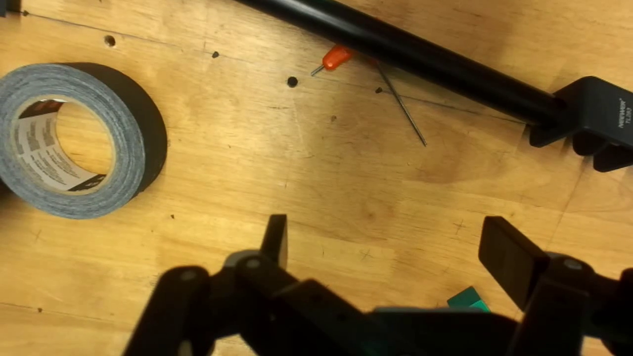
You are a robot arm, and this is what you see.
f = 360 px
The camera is 0.334 metres above the table.
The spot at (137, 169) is 0.048 metres above the table.
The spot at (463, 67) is 0.040 metres above the table.
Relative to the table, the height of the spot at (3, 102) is 0.048 metres.
